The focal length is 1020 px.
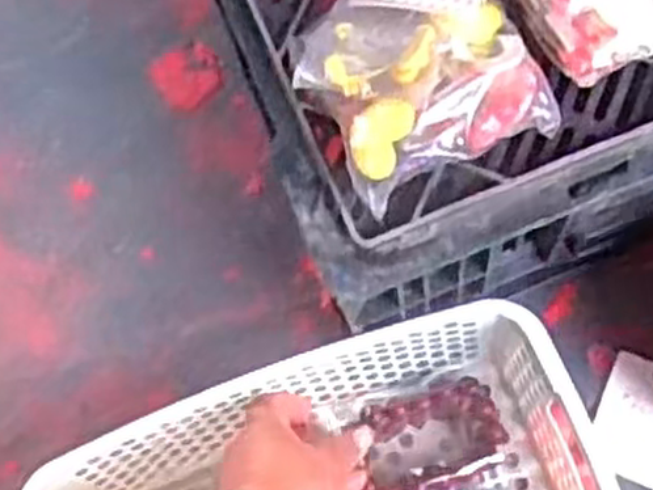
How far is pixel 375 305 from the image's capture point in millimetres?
525

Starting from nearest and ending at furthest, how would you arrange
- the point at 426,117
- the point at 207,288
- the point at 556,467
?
the point at 426,117
the point at 556,467
the point at 207,288

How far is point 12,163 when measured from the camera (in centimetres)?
70.3

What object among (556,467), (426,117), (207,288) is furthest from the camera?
(207,288)

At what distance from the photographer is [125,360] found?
64.4 centimetres

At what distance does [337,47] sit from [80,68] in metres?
0.316

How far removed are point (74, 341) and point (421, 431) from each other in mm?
223

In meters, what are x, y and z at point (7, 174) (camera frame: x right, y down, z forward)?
(-0.207, -0.045, 0.699)

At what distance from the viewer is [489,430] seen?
1.944 ft

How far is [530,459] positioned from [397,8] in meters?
0.289

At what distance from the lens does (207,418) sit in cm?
56.6

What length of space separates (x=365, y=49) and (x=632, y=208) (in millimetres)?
205

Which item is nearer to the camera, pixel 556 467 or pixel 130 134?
pixel 556 467

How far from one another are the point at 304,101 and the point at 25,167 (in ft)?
0.927

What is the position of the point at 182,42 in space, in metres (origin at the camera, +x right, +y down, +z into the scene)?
(-0.097, -0.138, 0.723)

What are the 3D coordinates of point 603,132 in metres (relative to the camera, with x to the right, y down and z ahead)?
(0.133, -0.054, 0.481)

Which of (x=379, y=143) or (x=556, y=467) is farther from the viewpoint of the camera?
(x=556, y=467)

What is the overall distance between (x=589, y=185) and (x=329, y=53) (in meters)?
0.136

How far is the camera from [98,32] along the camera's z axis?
2.420ft

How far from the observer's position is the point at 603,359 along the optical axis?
620 millimetres

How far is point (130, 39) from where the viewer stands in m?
0.732

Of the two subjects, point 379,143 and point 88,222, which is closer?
point 379,143

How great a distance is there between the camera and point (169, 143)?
0.704 m
